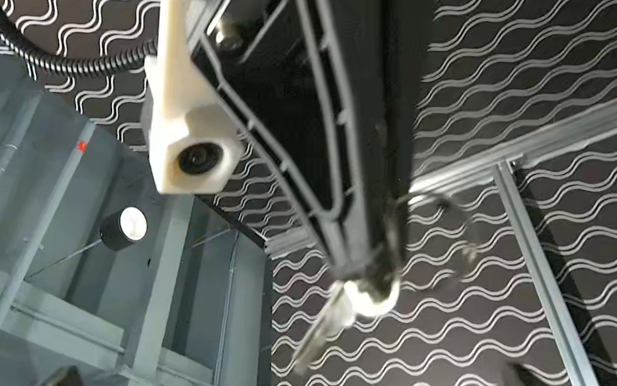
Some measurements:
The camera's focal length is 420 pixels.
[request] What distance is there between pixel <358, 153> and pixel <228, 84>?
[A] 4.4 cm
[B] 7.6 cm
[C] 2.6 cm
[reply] [A]
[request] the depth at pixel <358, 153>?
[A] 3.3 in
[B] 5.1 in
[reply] [A]
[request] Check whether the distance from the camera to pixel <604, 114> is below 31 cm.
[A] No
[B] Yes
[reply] [A]
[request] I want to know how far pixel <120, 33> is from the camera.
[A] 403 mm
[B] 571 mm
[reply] [B]
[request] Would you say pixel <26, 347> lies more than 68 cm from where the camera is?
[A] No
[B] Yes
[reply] [B]
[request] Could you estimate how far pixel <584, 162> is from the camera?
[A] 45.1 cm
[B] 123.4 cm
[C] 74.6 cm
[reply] [C]
